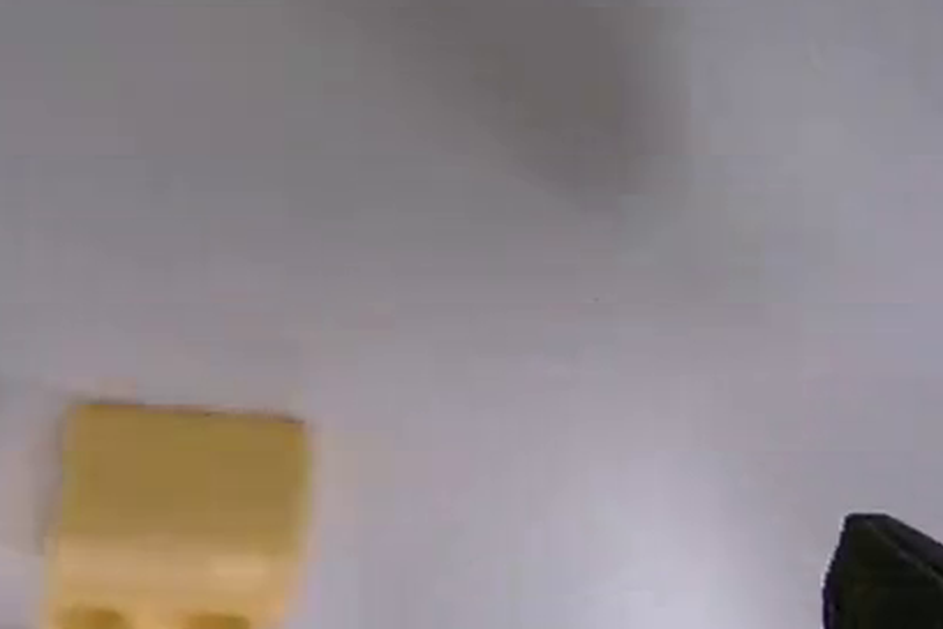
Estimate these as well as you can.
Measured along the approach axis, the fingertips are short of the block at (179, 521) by 2 cm.
